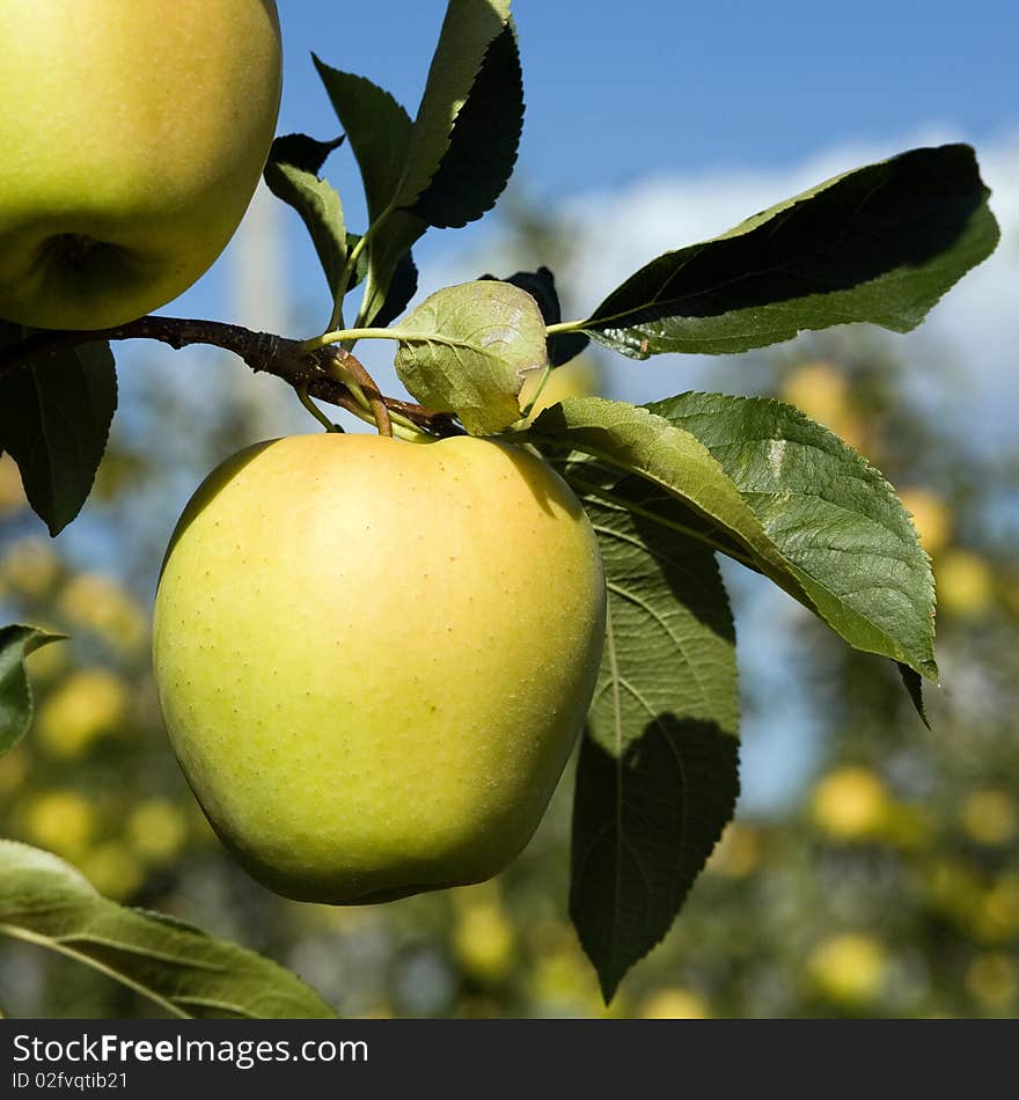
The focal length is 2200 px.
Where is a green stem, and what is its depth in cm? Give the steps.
Location: (354, 263)
Edges: (332, 319), (383, 211)
Apparent size = sqrt((383 - 332)^2 + (319 - 211)^2) = 119 px
True size ≈ 2.0 cm
Depth = focal length * true size / apparent size = 2200 * 2.0 / 119 = 37.0 cm
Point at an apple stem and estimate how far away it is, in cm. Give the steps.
Location: (360, 387)
Edges: (334, 351), (391, 438)
Apparent size = sqrt((391 - 334)^2 + (438 - 351)^2) = 104 px
True size ≈ 1.7 cm
Depth = focal length * true size / apparent size = 2200 * 1.7 / 104 = 36.0 cm
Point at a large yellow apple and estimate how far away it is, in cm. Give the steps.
Location: (376, 659)
Edges: (310, 899), (442, 440)
Apparent size = sqrt((442 - 310)^2 + (899 - 440)^2) = 478 px
True size ≈ 7.3 cm
Depth = focal length * true size / apparent size = 2200 * 7.3 / 478 = 33.6 cm
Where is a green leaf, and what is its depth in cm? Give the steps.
Location: (653, 739)
Edges: (607, 998), (676, 503)
Apparent size = sqrt((676 - 607)^2 + (998 - 503)^2) = 500 px
True size ≈ 9.0 cm
Depth = focal length * true size / apparent size = 2200 * 9.0 / 500 = 39.6 cm
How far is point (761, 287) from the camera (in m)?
0.354
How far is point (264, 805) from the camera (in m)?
0.335
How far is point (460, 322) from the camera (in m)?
0.331
